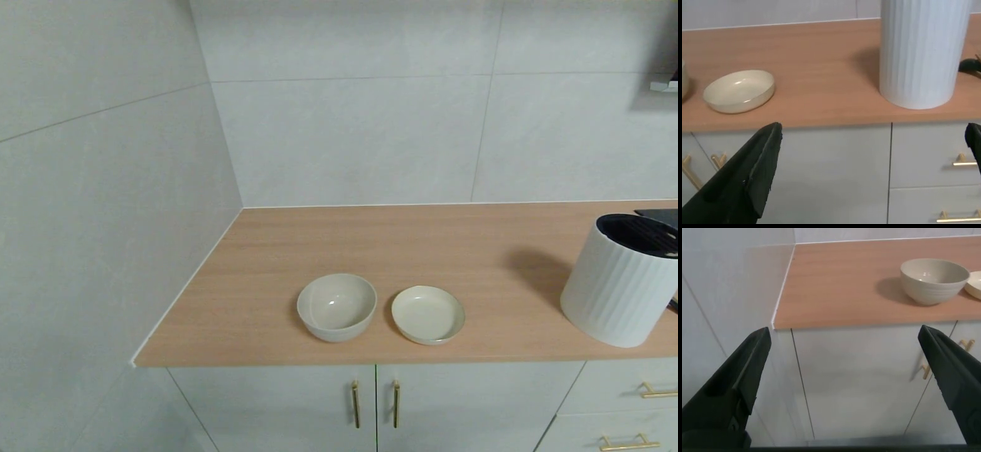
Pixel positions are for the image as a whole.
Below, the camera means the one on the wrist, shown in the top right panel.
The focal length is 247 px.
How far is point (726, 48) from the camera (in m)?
0.67
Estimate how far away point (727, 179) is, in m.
0.08
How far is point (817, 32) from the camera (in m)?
0.70
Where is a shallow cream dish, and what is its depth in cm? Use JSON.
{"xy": [740, 90], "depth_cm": 49.8}
